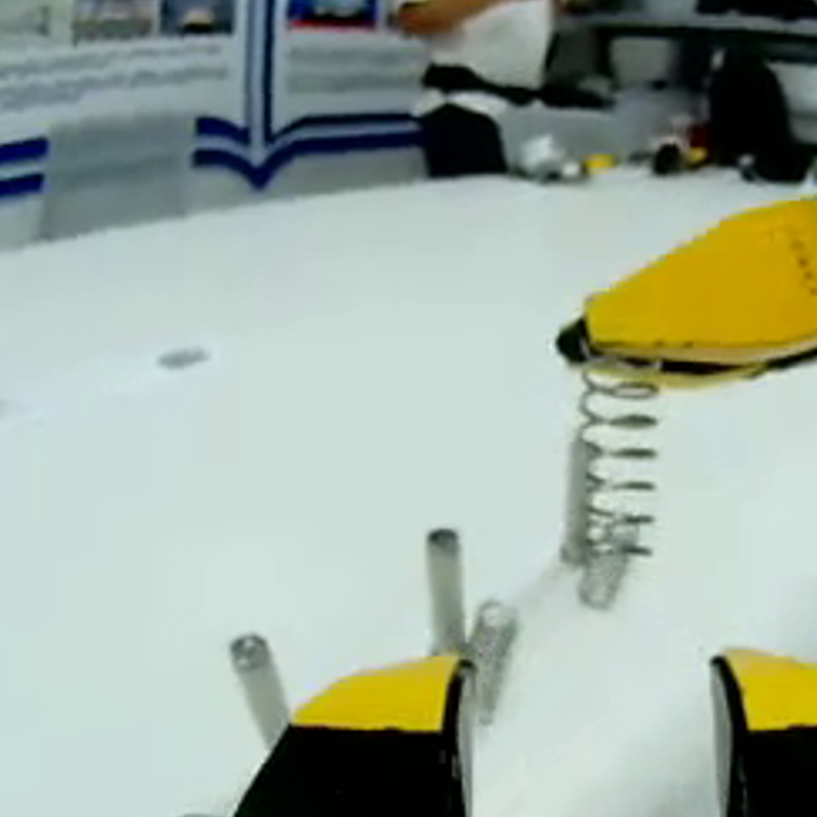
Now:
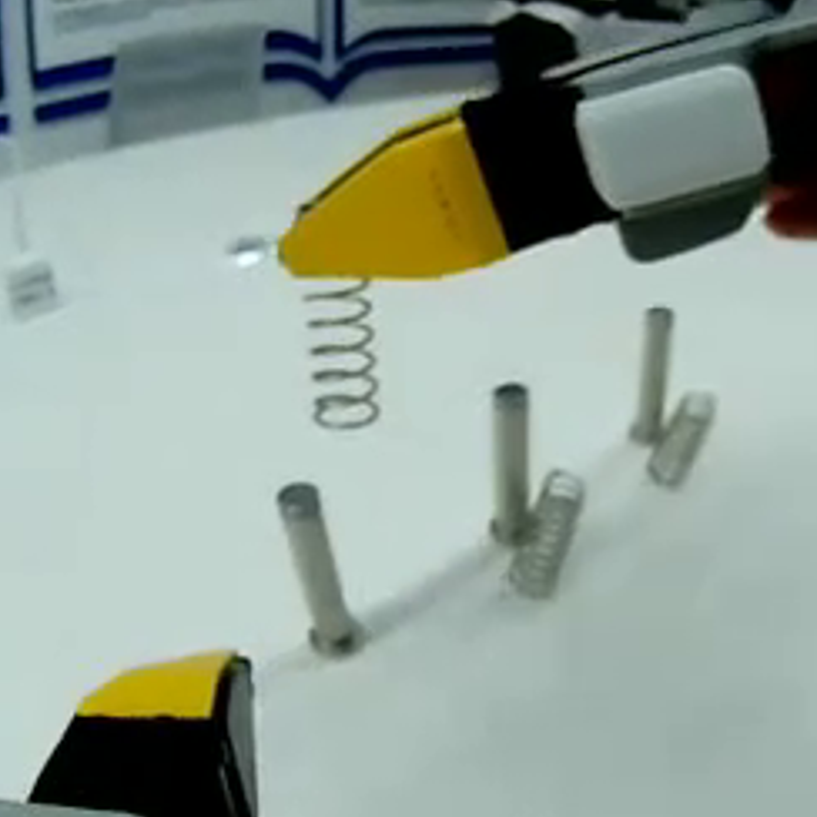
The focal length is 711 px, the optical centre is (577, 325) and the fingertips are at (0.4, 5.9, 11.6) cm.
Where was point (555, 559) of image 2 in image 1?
[494, 686]
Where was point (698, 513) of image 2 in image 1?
[632, 627]
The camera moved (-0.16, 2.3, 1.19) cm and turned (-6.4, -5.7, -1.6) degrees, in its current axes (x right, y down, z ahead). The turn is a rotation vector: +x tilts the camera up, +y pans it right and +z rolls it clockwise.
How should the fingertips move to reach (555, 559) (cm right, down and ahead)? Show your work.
Match in image 1: (494, 686)
Lens distortion: too large to triangulate
Depth by eye ~ 22.6 cm
Right of the camera ~ -0.7 cm
Down from the camera ~ 7.8 cm
From the fingertips = (right, down, depth) - fingertips = (-0.7, 7.8, 22.6) - (0.4, 5.9, 11.6) = (-1.1, 1.9, 11.0) cm
Between the fingers? no
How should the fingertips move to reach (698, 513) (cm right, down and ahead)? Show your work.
Match in image 1: (632, 627)
Lens distortion: too large to triangulate
Depth by eye ~ 25.7 cm
Right of the camera ~ 4.5 cm
Down from the camera ~ 7.1 cm
From the fingertips = (right, down, depth) - fingertips = (4.5, 7.1, 25.7) - (0.4, 5.9, 11.6) = (4.1, 1.2, 14.1) cm
Between the fingers? no
